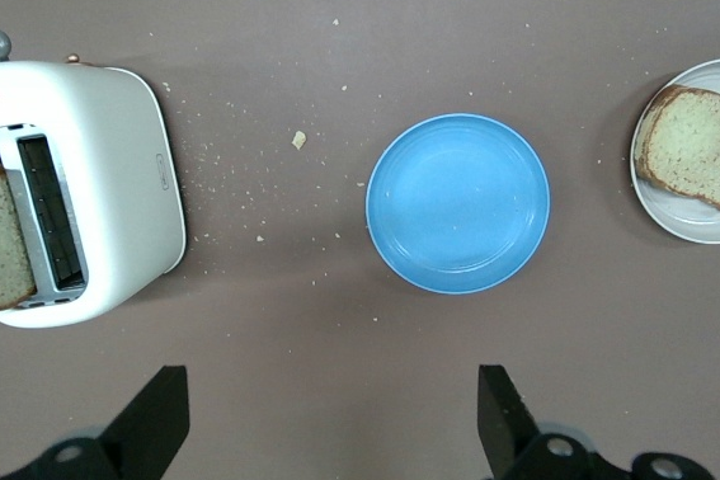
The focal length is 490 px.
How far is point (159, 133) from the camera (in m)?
0.514
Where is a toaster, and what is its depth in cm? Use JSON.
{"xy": [75, 132], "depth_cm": 38.8}
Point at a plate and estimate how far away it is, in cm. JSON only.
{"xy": [459, 197], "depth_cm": 54.7}
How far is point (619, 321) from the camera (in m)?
0.574
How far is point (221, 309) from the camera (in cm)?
57.6
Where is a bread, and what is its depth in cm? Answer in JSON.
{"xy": [701, 140], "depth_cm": 51.1}
